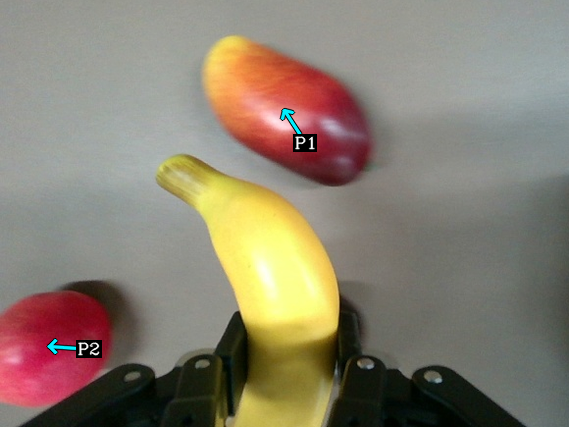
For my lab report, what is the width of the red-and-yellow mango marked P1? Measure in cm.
6.0 centimeters
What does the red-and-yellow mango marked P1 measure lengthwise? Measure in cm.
11.5 centimeters
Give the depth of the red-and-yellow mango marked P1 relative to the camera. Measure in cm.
21.6 centimeters
